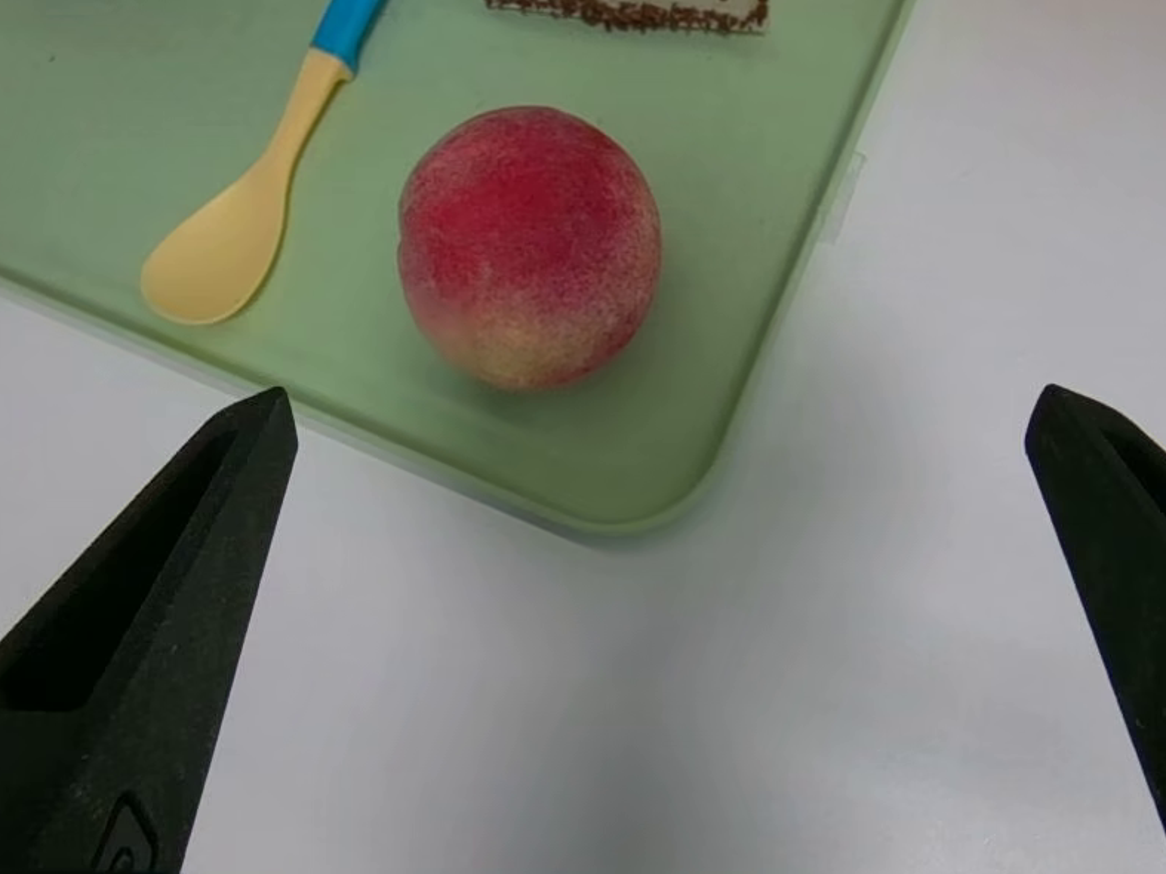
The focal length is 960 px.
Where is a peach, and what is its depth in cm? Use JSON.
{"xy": [531, 214], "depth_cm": 23.2}
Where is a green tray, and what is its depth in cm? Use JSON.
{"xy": [37, 102], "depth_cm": 35.4}
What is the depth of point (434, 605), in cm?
29.0
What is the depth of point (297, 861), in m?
0.282
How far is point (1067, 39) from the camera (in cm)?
29.0
